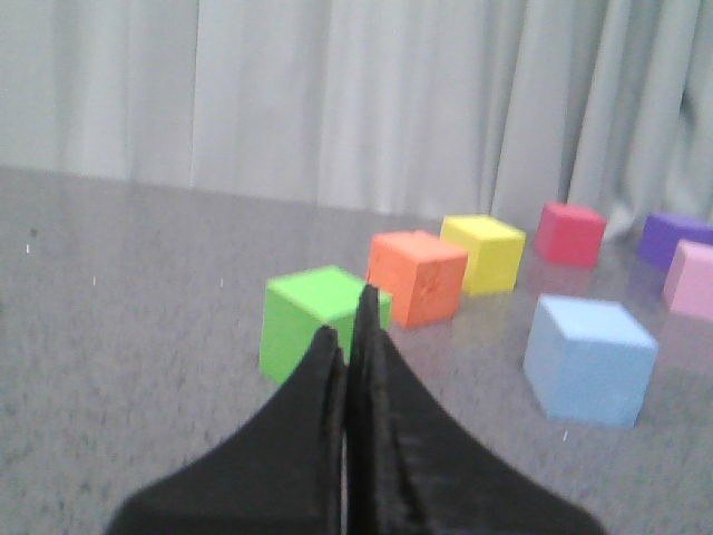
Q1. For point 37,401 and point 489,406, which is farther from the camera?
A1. point 489,406

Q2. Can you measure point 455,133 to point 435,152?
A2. 38 mm

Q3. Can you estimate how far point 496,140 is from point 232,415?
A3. 586 mm

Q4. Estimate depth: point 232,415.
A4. 322 mm

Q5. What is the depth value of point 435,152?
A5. 779 mm

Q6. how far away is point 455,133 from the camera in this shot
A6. 770 mm

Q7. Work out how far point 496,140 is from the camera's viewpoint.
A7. 780 mm

